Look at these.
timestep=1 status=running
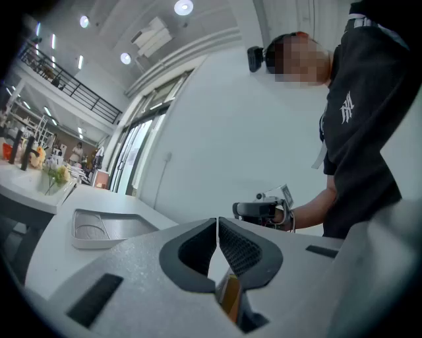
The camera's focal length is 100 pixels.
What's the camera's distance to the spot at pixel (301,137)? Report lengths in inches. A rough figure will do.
22
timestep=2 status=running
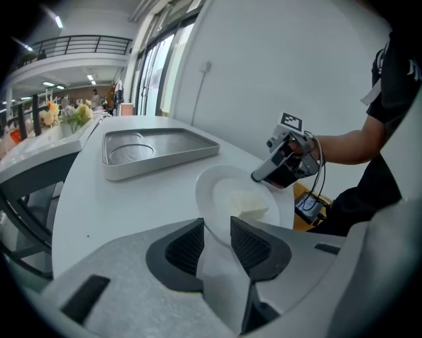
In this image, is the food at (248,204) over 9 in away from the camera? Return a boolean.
False
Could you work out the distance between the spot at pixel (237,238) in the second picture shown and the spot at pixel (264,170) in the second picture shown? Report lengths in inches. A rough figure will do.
5
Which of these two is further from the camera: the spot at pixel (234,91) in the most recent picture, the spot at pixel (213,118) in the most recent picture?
spot at pixel (213,118) in the most recent picture
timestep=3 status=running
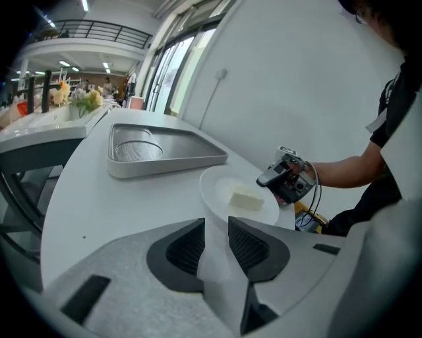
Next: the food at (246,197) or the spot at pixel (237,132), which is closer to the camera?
food at (246,197)
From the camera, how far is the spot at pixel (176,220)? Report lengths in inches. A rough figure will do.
4
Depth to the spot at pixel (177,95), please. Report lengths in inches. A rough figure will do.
58
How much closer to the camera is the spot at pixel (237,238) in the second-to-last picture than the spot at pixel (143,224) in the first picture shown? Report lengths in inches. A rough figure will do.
11
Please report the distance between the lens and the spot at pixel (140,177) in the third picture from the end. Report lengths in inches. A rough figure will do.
41
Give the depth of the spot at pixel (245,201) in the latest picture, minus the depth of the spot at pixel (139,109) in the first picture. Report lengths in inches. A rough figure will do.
-114
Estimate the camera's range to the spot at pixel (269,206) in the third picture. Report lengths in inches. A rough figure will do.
6
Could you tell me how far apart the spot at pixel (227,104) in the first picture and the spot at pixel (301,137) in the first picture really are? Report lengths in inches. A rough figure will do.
29
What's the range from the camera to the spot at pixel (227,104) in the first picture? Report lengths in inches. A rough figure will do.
36
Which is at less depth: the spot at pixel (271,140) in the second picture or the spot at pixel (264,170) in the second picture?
spot at pixel (264,170) in the second picture
